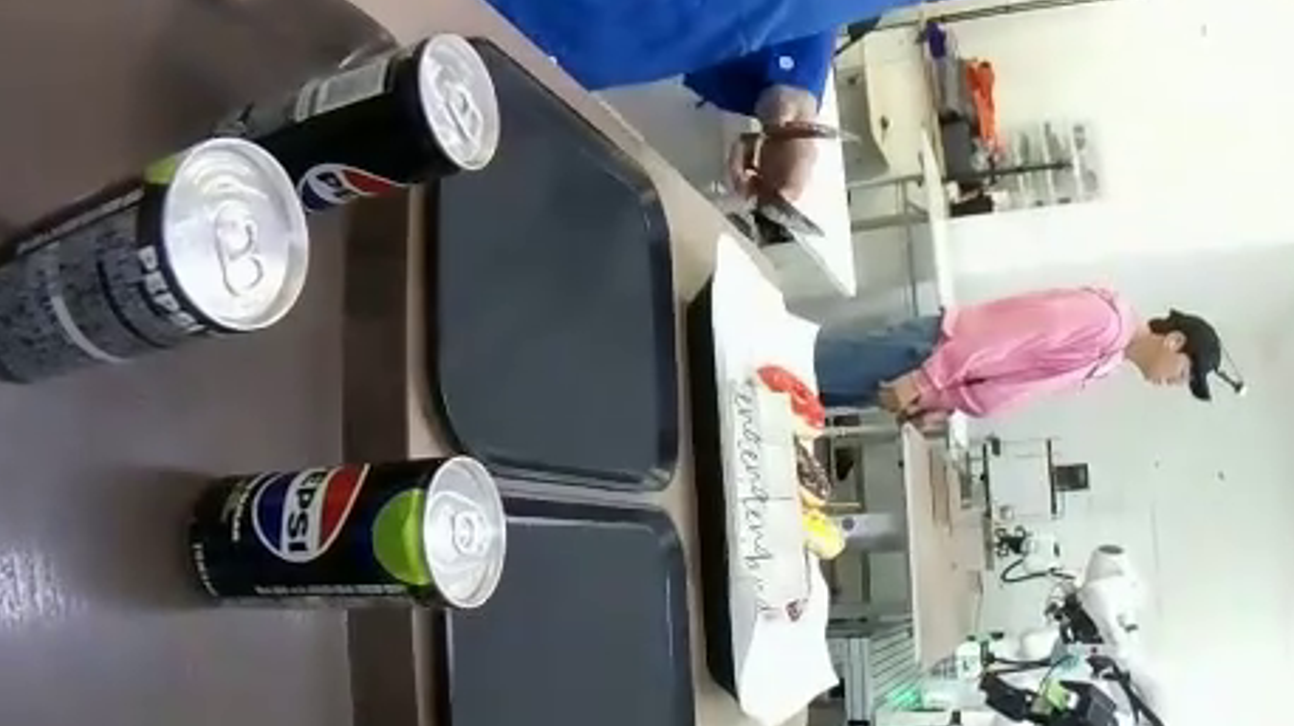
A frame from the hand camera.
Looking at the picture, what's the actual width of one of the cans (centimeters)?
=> 4.5 cm
